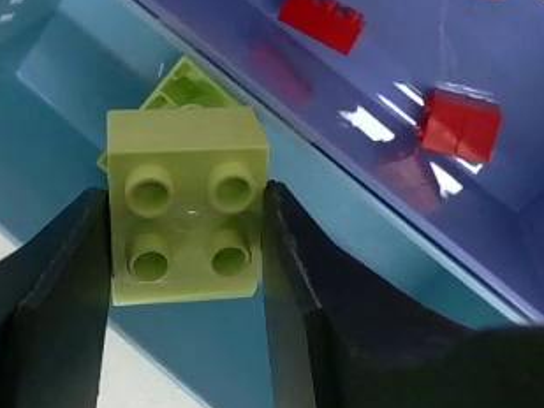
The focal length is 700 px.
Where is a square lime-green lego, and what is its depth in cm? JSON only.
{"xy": [187, 167], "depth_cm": 13.5}
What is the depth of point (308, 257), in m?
0.100
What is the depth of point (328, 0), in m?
0.206
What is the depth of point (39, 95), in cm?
24.9
